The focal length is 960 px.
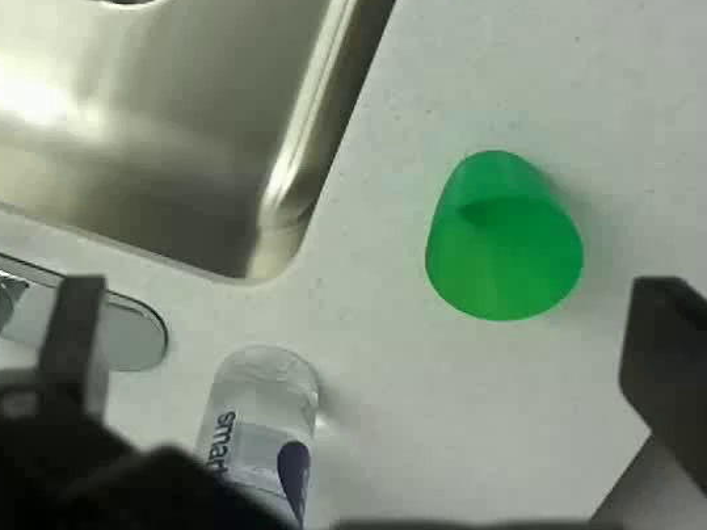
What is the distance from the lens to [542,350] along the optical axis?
64.6 cm

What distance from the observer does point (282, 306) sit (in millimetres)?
641

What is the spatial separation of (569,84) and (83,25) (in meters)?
0.351

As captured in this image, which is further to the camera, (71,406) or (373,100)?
(373,100)

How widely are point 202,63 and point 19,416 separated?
0.610 meters

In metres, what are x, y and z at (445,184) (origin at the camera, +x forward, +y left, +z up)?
(0.575, -0.051, 0.047)

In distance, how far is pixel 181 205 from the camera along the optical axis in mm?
699

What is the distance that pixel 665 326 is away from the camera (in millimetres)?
158

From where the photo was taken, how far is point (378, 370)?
0.666m

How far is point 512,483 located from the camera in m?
0.711

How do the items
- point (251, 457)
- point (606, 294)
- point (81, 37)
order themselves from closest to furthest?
point (251, 457), point (606, 294), point (81, 37)

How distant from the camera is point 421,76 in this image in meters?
0.548

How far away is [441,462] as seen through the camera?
2.317 feet

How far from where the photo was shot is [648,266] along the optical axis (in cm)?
60.6

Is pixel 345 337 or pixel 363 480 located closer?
pixel 345 337

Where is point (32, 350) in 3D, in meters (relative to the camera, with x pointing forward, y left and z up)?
(0.672, 0.230, -0.063)

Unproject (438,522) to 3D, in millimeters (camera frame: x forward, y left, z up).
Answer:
(739, -58, -186)

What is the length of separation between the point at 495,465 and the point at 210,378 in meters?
0.203

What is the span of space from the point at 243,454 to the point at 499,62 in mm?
264

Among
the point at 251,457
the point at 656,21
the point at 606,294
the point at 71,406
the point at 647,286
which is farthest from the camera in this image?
the point at 606,294

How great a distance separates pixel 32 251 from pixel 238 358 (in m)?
0.159

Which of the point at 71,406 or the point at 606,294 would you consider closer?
the point at 71,406

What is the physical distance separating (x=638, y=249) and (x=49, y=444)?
532mm
